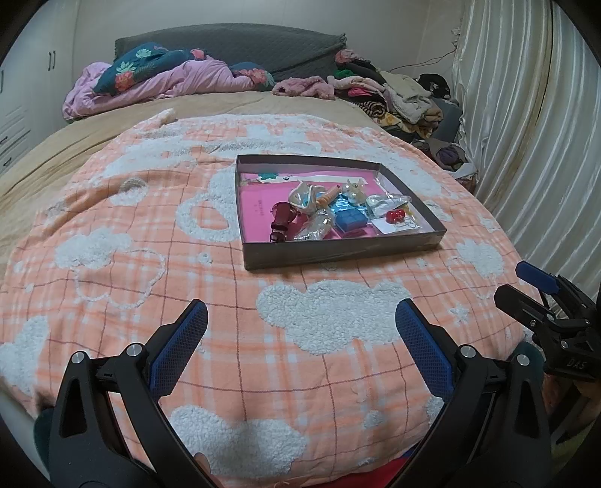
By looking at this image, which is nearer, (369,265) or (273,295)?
(273,295)

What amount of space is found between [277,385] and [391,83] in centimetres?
210.1

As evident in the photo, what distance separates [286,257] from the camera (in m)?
0.25

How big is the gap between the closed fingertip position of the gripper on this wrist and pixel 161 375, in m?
0.09

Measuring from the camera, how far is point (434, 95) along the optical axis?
1.53m

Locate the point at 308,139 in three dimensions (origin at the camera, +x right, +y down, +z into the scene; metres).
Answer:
(0.026, -0.289, 0.622)

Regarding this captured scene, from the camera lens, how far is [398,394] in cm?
17.2

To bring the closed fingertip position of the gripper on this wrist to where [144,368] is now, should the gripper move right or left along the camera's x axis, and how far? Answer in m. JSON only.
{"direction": "left", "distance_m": 0.053}

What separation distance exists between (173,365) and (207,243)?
0.21 metres

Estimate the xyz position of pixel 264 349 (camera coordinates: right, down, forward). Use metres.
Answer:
(-0.032, 0.099, 0.191)

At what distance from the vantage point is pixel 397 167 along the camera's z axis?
576 mm

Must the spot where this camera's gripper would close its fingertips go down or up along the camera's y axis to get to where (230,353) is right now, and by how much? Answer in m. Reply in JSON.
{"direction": "down", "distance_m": 0.067}

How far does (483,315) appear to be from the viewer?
24.7 cm

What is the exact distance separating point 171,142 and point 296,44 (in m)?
1.80

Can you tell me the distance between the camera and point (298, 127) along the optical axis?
69.6cm

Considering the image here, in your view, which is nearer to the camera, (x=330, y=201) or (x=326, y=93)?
(x=330, y=201)

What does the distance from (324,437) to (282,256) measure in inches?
7.40

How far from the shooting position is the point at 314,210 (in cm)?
30.4

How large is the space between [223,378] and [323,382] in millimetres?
87

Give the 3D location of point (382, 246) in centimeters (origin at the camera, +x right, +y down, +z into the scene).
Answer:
(10.5, 0.8, 28.0)

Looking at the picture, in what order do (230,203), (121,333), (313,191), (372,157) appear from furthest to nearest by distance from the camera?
(372,157) > (230,203) > (313,191) > (121,333)

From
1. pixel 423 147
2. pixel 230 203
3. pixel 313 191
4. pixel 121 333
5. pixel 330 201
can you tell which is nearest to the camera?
pixel 121 333

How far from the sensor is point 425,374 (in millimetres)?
72

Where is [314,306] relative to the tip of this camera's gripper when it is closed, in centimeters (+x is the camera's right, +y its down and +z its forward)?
(1.6, 3.5, 10.4)

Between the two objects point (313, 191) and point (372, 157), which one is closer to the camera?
point (313, 191)

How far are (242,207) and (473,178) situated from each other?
5.584 feet

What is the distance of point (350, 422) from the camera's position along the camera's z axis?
154mm
